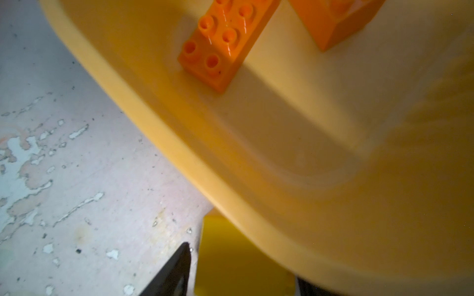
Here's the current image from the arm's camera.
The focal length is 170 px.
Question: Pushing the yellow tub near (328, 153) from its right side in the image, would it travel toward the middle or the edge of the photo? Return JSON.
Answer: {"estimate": "the middle"}

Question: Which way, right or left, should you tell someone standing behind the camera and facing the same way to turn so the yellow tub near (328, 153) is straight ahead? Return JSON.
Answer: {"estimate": "right"}

